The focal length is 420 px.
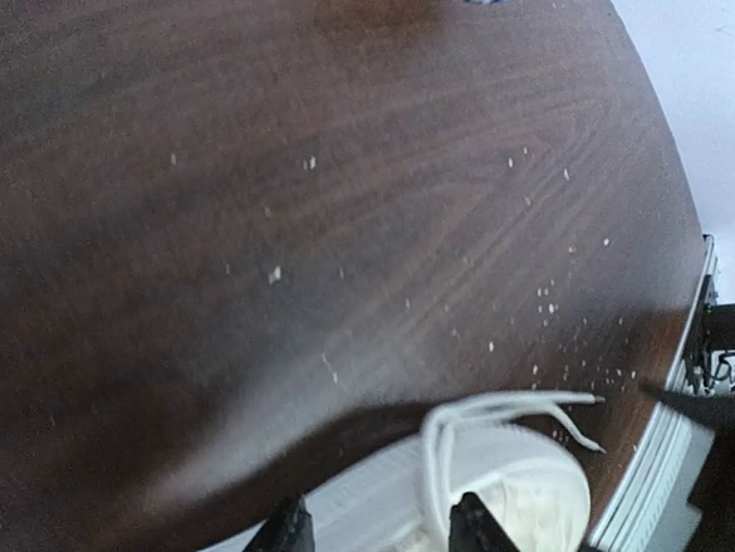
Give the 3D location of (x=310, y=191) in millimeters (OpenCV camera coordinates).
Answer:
(-22, -33, 163)

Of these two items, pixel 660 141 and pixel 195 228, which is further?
pixel 660 141

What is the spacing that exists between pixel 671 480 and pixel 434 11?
20.09 inches

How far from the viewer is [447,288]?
0.196 m

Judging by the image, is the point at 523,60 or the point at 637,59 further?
the point at 637,59

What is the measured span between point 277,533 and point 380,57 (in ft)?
0.660

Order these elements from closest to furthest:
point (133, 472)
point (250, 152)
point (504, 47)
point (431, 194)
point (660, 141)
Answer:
point (133, 472)
point (250, 152)
point (431, 194)
point (504, 47)
point (660, 141)

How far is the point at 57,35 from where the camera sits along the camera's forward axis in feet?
0.366

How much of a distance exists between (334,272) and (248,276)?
0.115ft

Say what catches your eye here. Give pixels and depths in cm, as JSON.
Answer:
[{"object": "shoe", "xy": [529, 494], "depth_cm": 14.4}]

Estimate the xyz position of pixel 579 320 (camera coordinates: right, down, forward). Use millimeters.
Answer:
(143, 29, 259)

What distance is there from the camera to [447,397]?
187 mm

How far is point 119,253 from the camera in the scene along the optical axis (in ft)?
0.400

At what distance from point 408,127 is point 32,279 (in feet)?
0.560

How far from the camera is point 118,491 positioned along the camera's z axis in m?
0.110

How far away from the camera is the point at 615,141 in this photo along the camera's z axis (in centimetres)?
33.9

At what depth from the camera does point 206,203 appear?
5.51 inches

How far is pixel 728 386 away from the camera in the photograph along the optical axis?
548 millimetres
